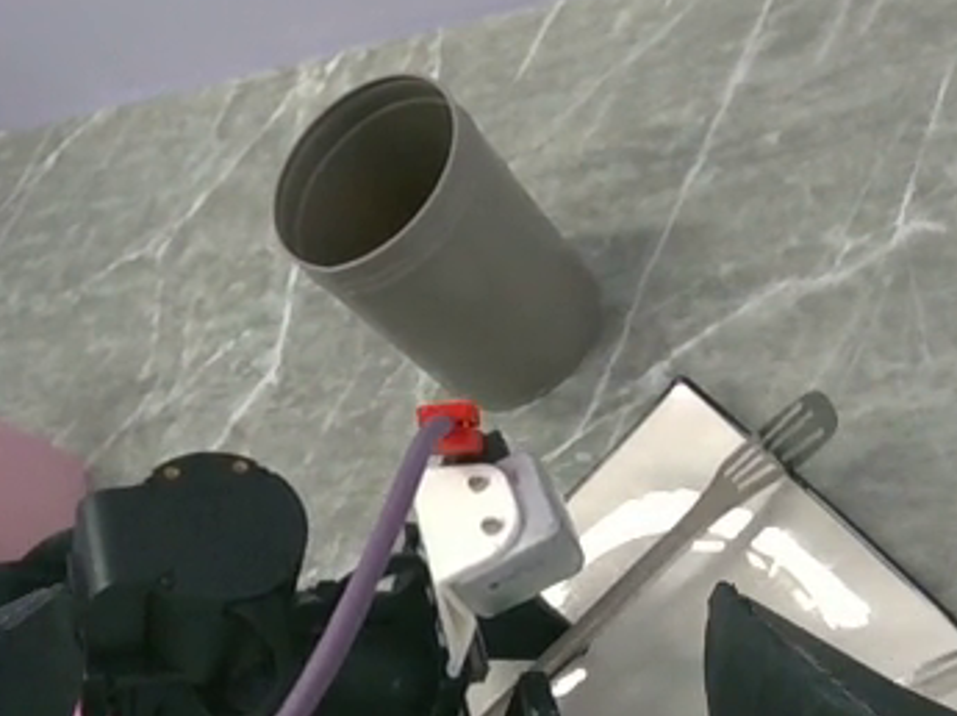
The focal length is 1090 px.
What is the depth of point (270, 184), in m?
0.785
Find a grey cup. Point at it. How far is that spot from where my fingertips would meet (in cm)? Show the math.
Where the fingertips would meet: at (386, 613), depth ~ 14.9 cm
Grey cup: at (389, 165), depth ~ 55.5 cm
Forward = object depth - fingertip depth = 55.5 - 14.9 = 40.6 cm
Right of the fingertips ~ -1.3 cm
Down from the fingertips ~ -17.7 cm
Straight-line distance = sqrt(forward**2 + right**2 + down**2) = sqrt(40.6**2 + (-1.3)**2 + (-17.7)**2) = 44.3 cm
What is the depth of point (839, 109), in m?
0.563
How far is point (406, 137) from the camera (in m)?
0.542
